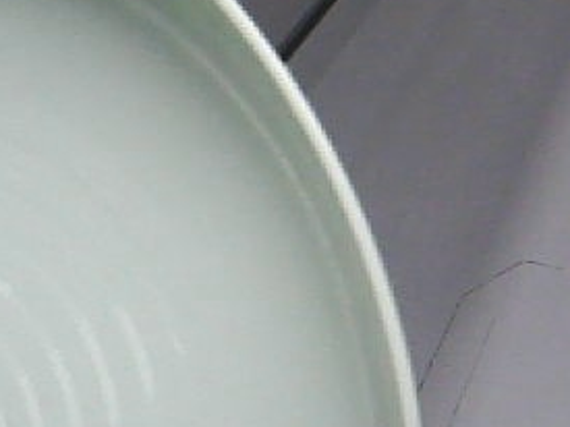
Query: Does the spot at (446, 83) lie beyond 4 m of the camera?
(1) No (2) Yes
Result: 1
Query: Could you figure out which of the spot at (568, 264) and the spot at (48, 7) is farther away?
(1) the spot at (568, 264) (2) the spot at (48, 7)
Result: 1
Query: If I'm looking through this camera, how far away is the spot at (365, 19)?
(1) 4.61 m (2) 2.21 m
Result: 2
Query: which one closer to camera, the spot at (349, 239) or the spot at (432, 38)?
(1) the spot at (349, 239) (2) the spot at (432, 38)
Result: 1
